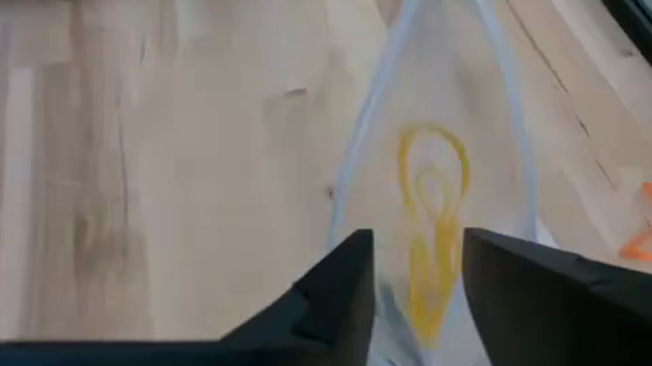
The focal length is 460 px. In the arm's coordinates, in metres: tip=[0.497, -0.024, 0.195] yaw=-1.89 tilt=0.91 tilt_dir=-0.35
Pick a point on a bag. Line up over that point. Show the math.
Bag: pixel (435, 174)
Spot straight below the gripper: (377, 364)
Offset right in the picture ≈ 0.044 m
Offset up in the picture ≈ 0.132 m
Picture right, in the arm's axes = (cos(yaw), sin(yaw)) = (cos(-1.89), sin(-1.89)) = (-0.314, -0.949)
Picture up, in the arm's axes = (-sin(yaw), cos(yaw)) = (0.949, -0.314)
Move = offset right × picture right + offset up × picture up = 0.044 × (-0.314, -0.949) + 0.132 × (0.949, -0.314) = (0.111, -0.083) m
Goal = tip + move = (0.497, -0.024) + (0.111, -0.083) = (0.608, -0.107) m
Length of the move = √(0.111² + (-0.083)²) = 0.139 m
Lined up before moving (within 0.02 m)? 0.139 ≥ 0.02, so no
